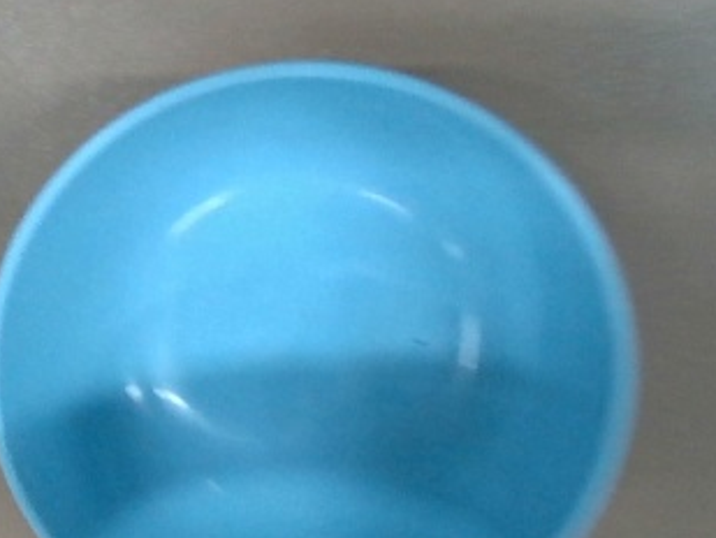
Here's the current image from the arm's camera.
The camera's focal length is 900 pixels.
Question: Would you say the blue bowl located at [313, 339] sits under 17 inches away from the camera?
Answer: Yes

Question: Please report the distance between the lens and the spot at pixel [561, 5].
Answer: About 224 millimetres from the camera.

